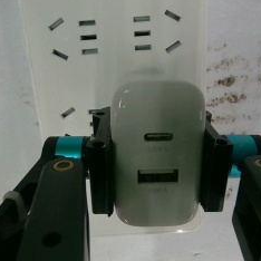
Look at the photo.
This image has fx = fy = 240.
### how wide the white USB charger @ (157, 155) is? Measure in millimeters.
32

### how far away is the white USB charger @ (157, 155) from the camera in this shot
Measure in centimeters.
8.9

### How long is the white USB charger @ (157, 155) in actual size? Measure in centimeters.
5.6

